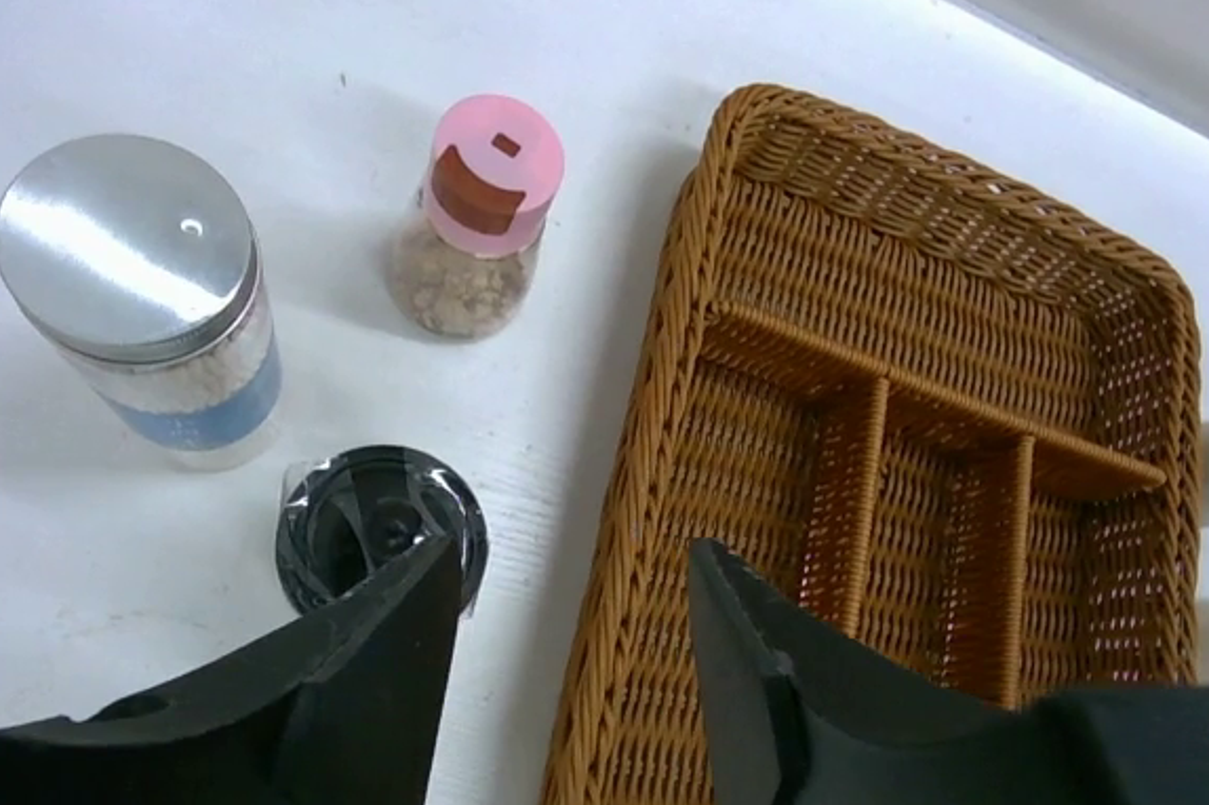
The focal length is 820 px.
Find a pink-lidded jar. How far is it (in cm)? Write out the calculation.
Pixel: (466, 247)
Endpoints: (417, 196), (541, 238)
Size in the image = √((541 − 417)² + (238 − 196)²) = 131 px
Real size ≈ 4.8 cm
Distance from the camera = focal length × real size / size in the image = 820 × 4.8 / 131 = 30.0 cm
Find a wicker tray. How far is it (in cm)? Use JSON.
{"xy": [919, 380], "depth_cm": 37.2}
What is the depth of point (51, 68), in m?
0.348
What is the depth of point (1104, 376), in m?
0.473
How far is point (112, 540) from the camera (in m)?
0.318
